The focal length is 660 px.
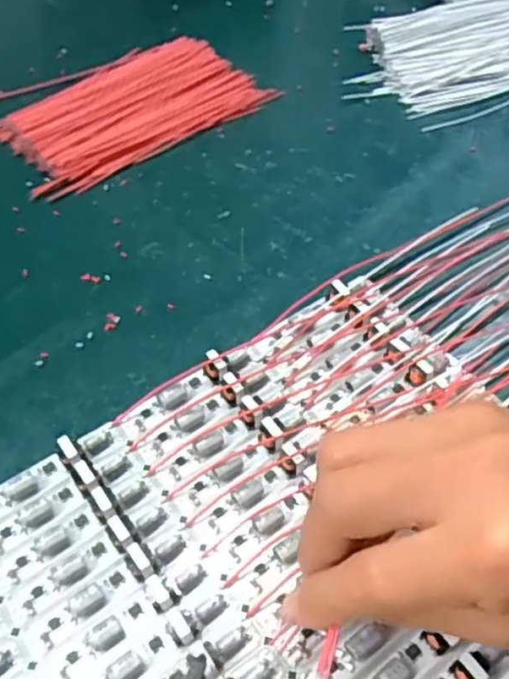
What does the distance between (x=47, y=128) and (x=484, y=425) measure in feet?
1.082

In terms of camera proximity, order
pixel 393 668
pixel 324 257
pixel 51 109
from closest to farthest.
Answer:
1. pixel 393 668
2. pixel 324 257
3. pixel 51 109

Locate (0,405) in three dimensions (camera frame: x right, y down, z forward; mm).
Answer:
(-119, 31, 310)

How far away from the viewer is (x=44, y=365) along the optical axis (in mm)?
322

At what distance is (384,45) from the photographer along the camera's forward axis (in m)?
0.467

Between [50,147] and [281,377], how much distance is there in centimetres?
20.7

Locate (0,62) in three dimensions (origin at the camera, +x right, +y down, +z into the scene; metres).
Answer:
(-0.172, -0.188, 0.466)

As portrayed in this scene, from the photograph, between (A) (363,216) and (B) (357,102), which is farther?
(B) (357,102)

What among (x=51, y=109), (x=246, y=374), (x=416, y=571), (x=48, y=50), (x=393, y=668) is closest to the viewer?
(x=416, y=571)

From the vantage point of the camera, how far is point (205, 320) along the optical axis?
339 mm

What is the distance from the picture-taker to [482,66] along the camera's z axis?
46.0cm

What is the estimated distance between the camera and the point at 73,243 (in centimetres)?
36.5

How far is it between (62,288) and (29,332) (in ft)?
0.099

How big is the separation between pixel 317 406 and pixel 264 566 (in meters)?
0.080

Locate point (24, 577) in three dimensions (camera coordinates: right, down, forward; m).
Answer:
(-0.092, 0.095, 0.260)

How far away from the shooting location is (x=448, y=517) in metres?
0.175

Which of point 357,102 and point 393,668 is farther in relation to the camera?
point 357,102

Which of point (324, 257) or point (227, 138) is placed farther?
point (227, 138)

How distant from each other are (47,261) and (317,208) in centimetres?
15.3

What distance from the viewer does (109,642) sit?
240 mm

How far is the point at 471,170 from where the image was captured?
0.404 m

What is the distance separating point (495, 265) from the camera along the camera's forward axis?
1.151 feet

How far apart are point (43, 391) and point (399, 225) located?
21.2 cm
